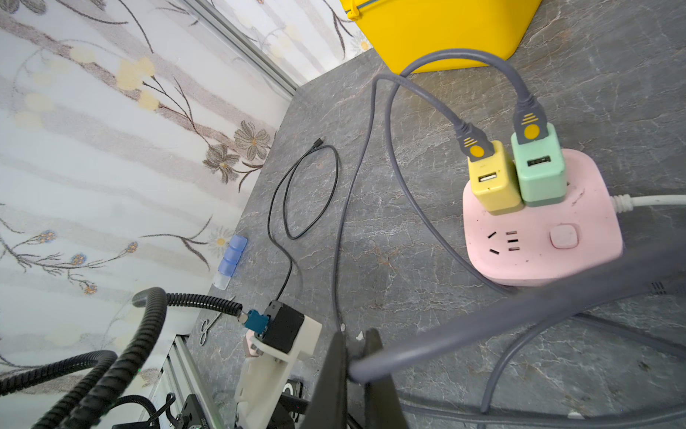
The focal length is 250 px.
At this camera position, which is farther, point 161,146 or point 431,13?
point 161,146

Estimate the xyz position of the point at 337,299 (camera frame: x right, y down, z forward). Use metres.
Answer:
(-0.007, 0.105, 0.339)

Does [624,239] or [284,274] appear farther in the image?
[284,274]

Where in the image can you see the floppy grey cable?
[491, 317]

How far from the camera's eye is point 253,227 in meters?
0.61

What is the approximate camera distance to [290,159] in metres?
0.61

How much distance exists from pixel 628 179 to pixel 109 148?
815 mm

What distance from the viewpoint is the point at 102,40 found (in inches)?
20.94

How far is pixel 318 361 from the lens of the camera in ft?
1.06

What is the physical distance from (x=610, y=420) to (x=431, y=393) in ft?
0.38

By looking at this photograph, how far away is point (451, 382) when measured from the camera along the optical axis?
21.5 centimetres

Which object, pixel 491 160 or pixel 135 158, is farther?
pixel 135 158

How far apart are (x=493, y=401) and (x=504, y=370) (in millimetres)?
23

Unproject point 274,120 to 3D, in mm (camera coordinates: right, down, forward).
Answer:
(-214, -278, 792)

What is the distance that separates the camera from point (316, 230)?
42.7 cm

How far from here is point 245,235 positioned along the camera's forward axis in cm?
61.7

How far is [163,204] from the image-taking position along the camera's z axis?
0.62 m

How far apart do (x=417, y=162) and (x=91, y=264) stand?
26.99 inches
